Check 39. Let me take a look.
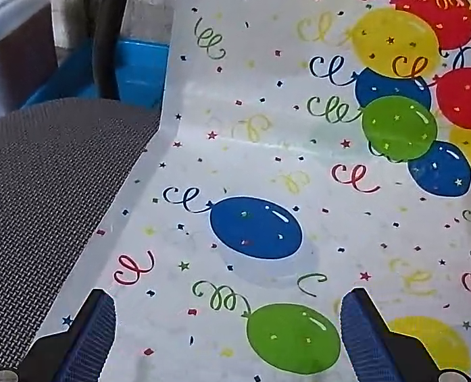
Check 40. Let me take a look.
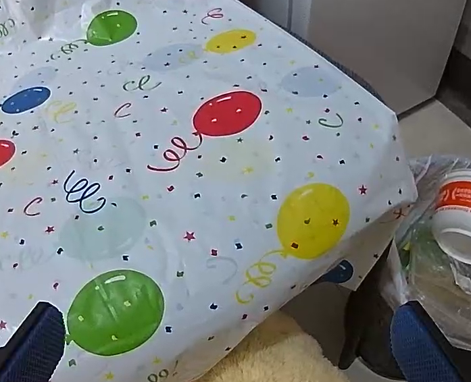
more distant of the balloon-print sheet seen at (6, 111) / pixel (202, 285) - the balloon-print sheet seen at (6, 111)
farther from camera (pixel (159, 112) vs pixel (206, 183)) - pixel (159, 112)
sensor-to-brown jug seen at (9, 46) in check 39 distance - 0.627 metres
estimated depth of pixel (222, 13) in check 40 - 0.388 metres
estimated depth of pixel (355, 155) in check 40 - 0.259 metres
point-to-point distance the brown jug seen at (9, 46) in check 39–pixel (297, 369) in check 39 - 0.706 metres
